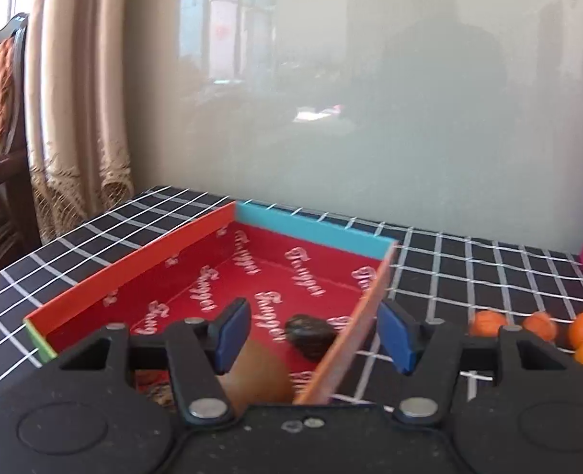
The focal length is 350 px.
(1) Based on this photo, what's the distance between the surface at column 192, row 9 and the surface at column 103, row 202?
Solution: I'd say 38.4 centimeters.
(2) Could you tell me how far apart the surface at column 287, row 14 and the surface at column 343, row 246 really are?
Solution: Looks like 35.8 centimeters.
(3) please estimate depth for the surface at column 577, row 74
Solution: It's 31.8 centimeters away.
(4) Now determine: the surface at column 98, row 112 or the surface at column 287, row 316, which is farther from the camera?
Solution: The surface at column 98, row 112 is further.
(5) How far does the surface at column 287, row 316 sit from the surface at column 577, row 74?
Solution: Straight line: 46.6 centimeters.
